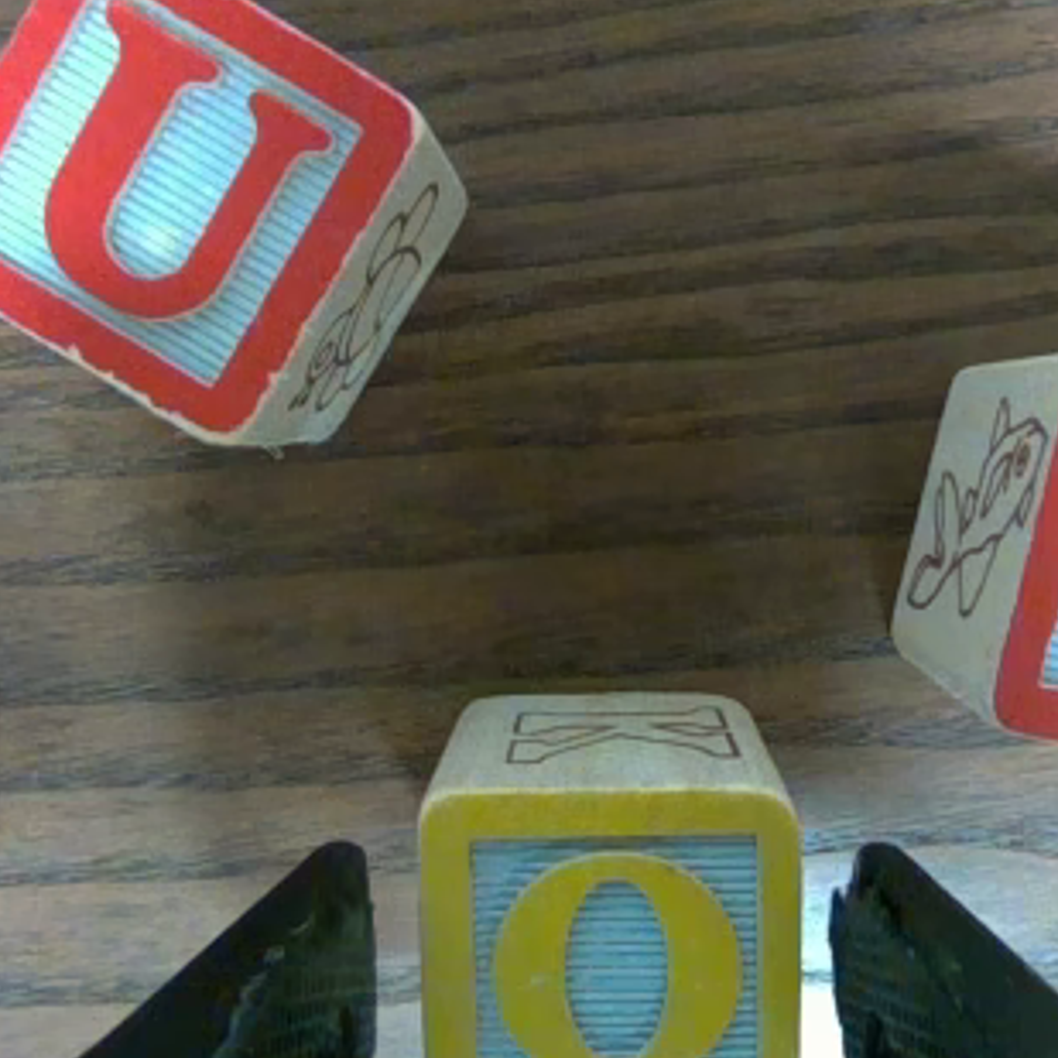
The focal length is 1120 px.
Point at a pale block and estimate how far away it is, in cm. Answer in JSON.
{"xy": [604, 823], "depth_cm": 8.5}
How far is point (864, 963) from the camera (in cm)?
7.4
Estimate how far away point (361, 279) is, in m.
0.09
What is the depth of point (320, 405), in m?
0.10
